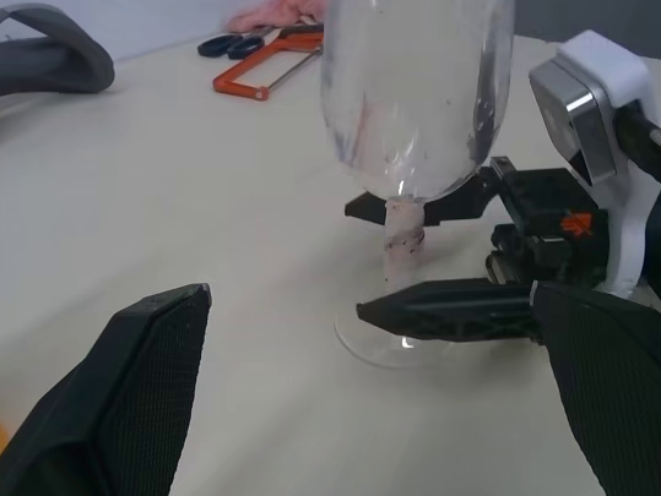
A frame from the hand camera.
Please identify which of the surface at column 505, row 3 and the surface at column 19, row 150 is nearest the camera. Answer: The surface at column 505, row 3 is nearer the lens.
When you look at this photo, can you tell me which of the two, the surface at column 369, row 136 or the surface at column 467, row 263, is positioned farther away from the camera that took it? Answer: It would be the surface at column 467, row 263.
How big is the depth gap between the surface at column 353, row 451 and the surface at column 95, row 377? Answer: The surface at column 353, row 451 is farther by 14.0 centimeters.
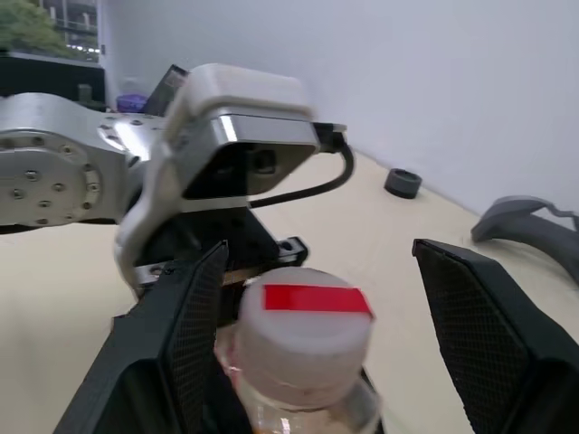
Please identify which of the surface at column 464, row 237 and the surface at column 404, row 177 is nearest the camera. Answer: The surface at column 464, row 237 is nearer the lens.
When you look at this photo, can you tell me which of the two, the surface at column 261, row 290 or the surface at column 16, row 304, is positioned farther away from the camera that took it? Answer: It would be the surface at column 16, row 304.
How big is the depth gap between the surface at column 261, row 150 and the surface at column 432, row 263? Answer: The surface at column 261, row 150 is farther by 2.4 centimeters.
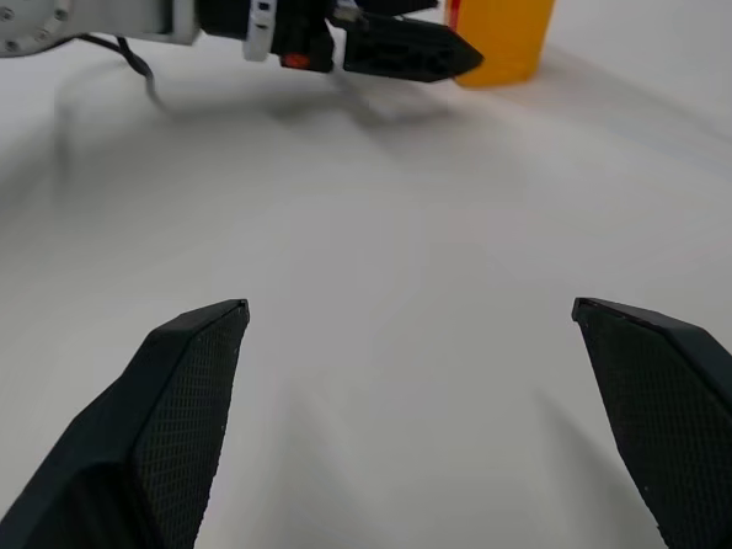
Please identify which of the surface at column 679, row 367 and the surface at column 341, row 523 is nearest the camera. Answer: The surface at column 679, row 367 is nearer the lens.
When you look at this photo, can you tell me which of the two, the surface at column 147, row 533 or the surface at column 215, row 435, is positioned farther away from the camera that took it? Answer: It would be the surface at column 215, row 435.
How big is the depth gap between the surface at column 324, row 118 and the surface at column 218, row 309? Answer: The surface at column 324, row 118 is farther by 18.4 centimeters.
